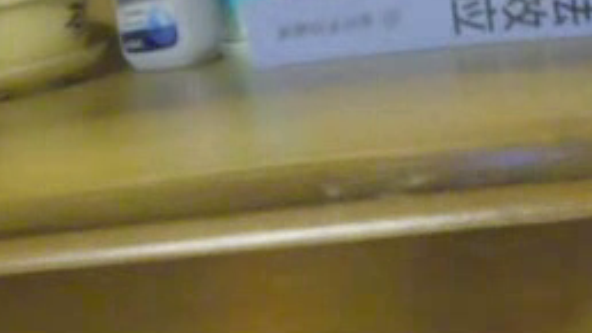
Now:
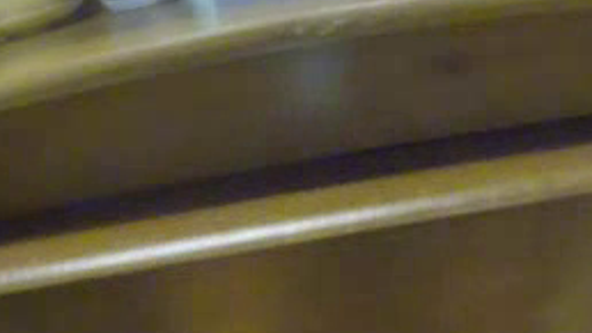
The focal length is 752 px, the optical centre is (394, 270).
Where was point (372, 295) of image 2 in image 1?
moved
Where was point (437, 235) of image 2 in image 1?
moved
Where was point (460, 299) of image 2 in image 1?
moved
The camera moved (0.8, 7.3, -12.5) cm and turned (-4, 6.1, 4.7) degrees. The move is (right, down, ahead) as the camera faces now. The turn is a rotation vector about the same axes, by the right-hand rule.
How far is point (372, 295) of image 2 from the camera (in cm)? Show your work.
Same point in image 1: it moved, so can't triangulate
Depth ~ 12.2 cm
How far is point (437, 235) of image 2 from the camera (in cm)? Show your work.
Same point in image 1: it moved, so can't triangulate
Depth ~ 11.8 cm
